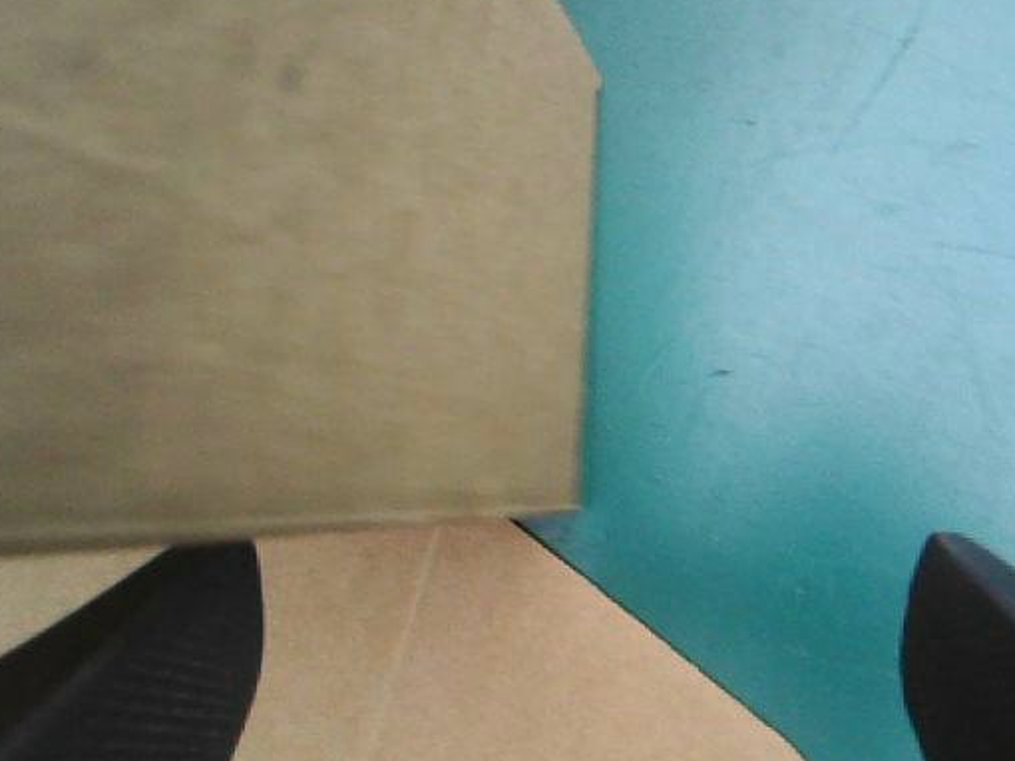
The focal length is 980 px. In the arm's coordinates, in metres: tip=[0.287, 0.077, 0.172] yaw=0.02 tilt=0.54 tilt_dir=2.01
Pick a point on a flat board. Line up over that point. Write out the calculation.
Flat board: pixel (498, 702)
Going straight down, the gripper lands at: (677, 541)
Offset right in the image ≈ -0.039 m
Offset up in the image ≈ -0.036 m
Image right, in the arm's axes = (cos(yaw), sin(yaw)) = (cos(0.02), sin(0.02)) = (1.000, 0.020)
Image up, in the arm's axes = (-sin(yaw), cos(yaw)) = (-0.020, 1.000)
Move = offset right × image right + offset up × image up = -0.039 × (1.000, 0.020) + (-0.036) × (-0.020, 1.000) = (-0.038, -0.037) m
Target = tip + move = (0.287, 0.077) + (-0.038, -0.037) = (0.249, 0.040) m
Length of the move = √((-0.038)² + (-0.037)²) = 0.053 m
Lined up before moving (within 0.02 m)? 0.053 ≥ 0.02, so no
